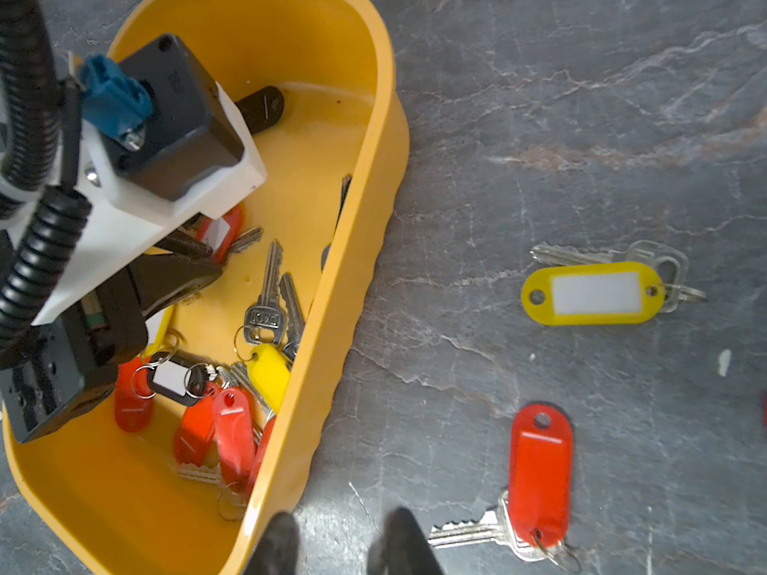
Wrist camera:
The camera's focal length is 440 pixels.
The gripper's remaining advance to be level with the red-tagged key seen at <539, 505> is 52 mm.
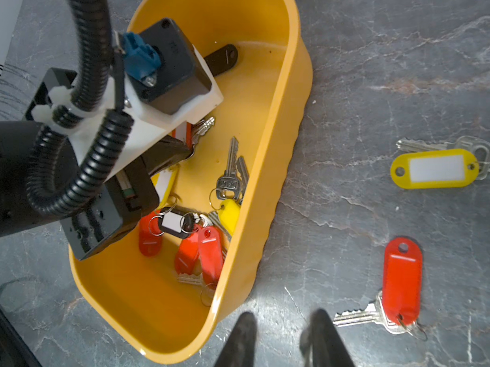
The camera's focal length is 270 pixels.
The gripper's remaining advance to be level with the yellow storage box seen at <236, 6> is 171 mm.
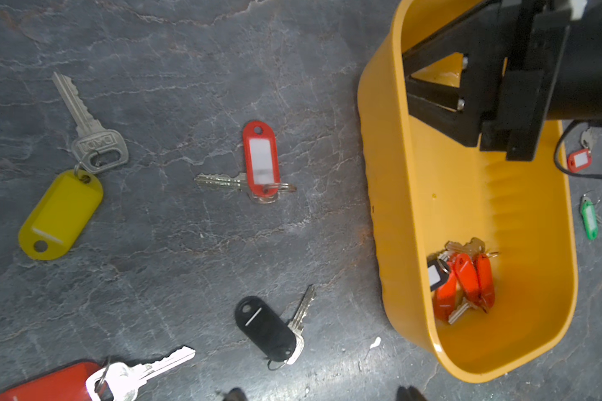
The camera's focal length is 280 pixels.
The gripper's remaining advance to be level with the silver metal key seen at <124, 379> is 46 mm.
